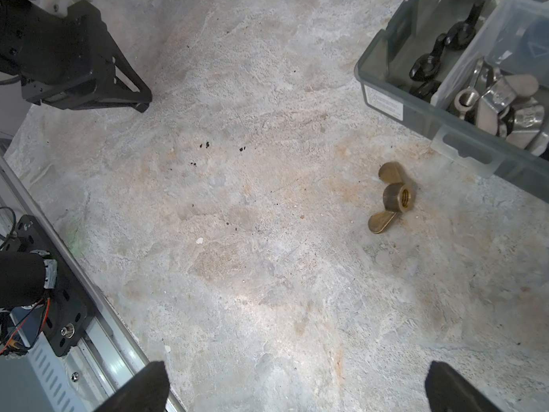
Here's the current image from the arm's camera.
(1) Need depth of the spot at 275,80 from the camera. Answer in mm.
Solution: 302 millimetres
(2) Which sits in front relative to the camera, the containers at 463,142 or the spot at 372,293?
Solution: the containers at 463,142
(3) Depth of the brass wing nut at 392,202 from the viewer? Answer in mm.
Solution: 205 millimetres
(4) In this image, which is closer: the spot at 489,168 or the spot at 127,257?
Solution: the spot at 489,168
(5) Compute the depth of the spot at 223,42 in camera coordinates. Answer in mm.
Solution: 346 millimetres
